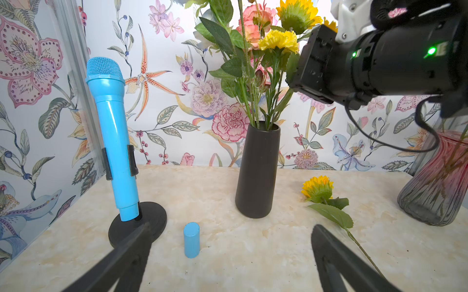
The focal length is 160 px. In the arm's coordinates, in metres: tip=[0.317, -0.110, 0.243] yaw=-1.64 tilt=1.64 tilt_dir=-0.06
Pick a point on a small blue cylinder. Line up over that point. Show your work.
Small blue cylinder: at (192, 239)
Spot straight below the gripper: below the picture
Offset right in the picture ≈ -0.058 m
Offset up in the picture ≈ 0.139 m
Picture right, in the arm's axes = (cos(yaw), sin(yaw)) = (cos(-1.64), sin(-1.64)) = (-0.069, -0.998)
Picture up, in the arm's axes = (-sin(yaw), cos(yaw)) = (0.998, -0.069)
Move = offset right × picture right + offset up × picture up = -0.058 × (-0.069, -0.998) + 0.139 × (0.998, -0.069) = (0.143, 0.048) m
Target = tip + move = (0.317, -0.110) + (0.143, 0.048) = (0.460, -0.062) m
Distance to move = √(0.143² + 0.048²) = 0.151 m
Lined up to begin with (within 0.02 m)? 0.151 ≥ 0.02, so no
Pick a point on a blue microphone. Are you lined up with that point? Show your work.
Blue microphone: at (111, 131)
Spot straight below the gripper: below the picture
Offset right in the picture ≈ -0.180 m
Offset up in the picture ≈ 0.162 m
Picture right, in the arm's axes = (cos(yaw), sin(yaw)) = (cos(-1.64), sin(-1.64)) = (-0.069, -0.998)
Picture up, in the arm's axes = (-sin(yaw), cos(yaw)) = (0.998, -0.069)
Move = offset right × picture right + offset up × picture up = -0.180 × (-0.069, -0.998) + 0.162 × (0.998, -0.069) = (0.174, 0.168) m
Target = tip + move = (0.317, -0.110) + (0.174, 0.168) = (0.491, 0.058) m
Distance to move = √(0.174² + 0.168²) = 0.242 m
Lined up (within 0.02 m)? 0.242 ≥ 0.02, so no
